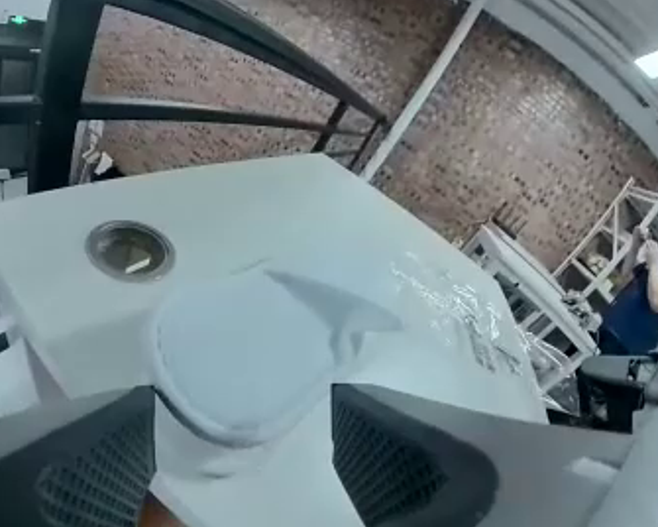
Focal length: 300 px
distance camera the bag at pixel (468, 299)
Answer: About 55.5 cm.
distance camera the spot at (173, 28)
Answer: About 290.3 cm.
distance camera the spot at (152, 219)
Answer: About 21.7 cm.
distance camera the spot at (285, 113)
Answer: About 306.1 cm.
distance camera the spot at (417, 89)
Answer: About 266.4 cm.
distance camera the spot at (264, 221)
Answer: About 33.2 cm.
